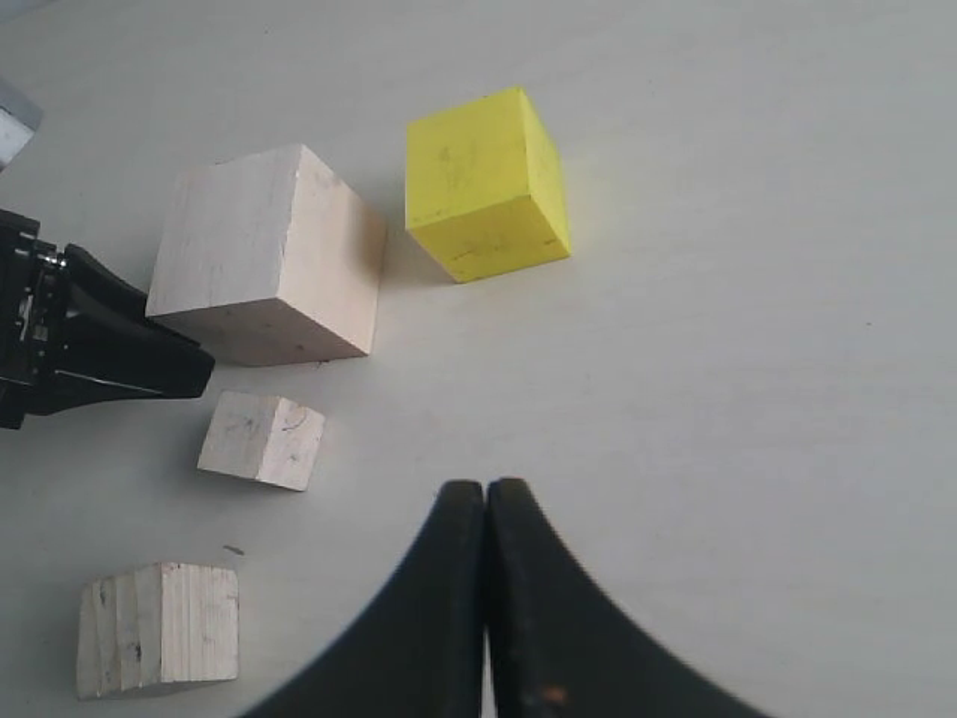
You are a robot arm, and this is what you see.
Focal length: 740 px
Tell me the width of the large cube seen at [271, 250] in the real world.
1) 68 millimeters 2) 43 millimeters 3) 108 millimeters 4) 171 millimeters
Answer: 3)
depth of the large cube seen at [271, 250]
1) 221 millimeters 2) 332 millimeters
Answer: 2)
